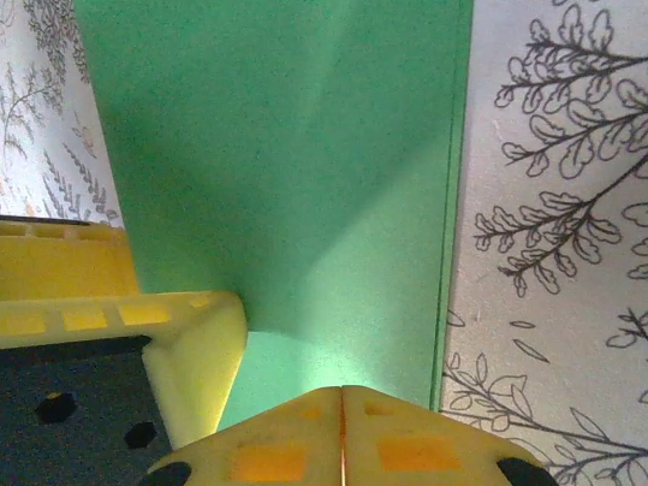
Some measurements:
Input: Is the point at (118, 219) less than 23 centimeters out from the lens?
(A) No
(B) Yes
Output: (B) Yes
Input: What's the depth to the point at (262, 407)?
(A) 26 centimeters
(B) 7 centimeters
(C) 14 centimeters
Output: (C) 14 centimeters
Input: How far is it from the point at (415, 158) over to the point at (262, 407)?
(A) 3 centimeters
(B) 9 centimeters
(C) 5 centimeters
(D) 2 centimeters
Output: (B) 9 centimeters
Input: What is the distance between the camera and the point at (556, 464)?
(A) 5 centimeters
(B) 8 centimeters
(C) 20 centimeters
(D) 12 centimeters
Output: (B) 8 centimeters
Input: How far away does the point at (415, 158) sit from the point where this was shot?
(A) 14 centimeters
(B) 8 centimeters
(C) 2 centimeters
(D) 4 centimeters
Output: (B) 8 centimeters
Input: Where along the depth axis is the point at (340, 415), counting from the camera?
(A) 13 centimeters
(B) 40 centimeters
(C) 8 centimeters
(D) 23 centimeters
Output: (C) 8 centimeters
